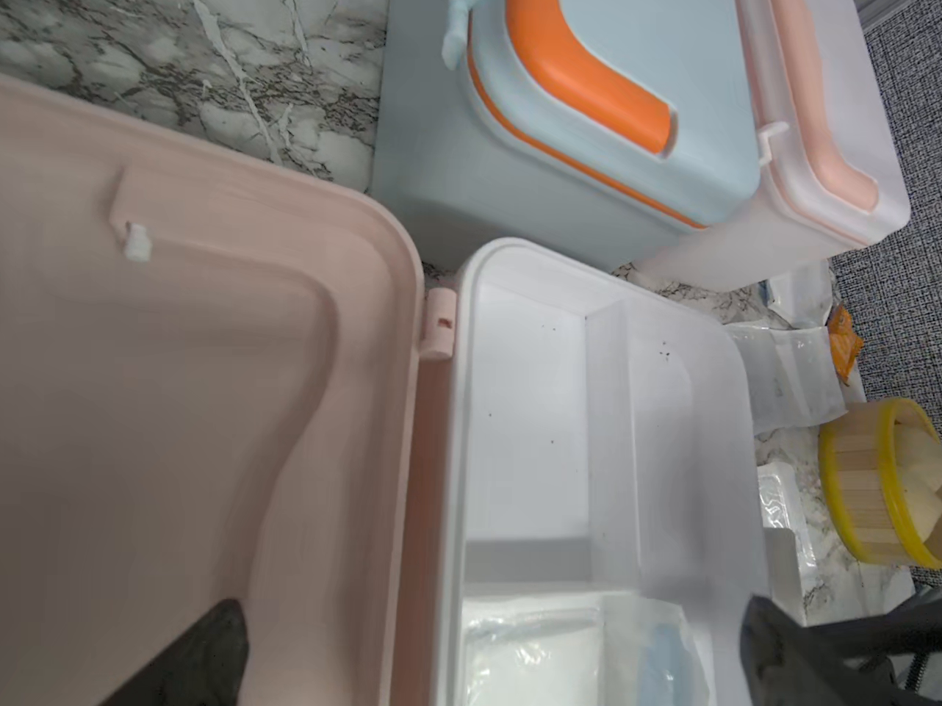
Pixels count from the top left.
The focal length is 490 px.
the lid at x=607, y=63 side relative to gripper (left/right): Right.
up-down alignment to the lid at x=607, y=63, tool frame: Up: 3.6 inches.
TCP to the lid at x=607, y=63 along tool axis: 5.6 inches.
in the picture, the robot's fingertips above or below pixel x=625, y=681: Above.
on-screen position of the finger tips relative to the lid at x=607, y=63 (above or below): Below.
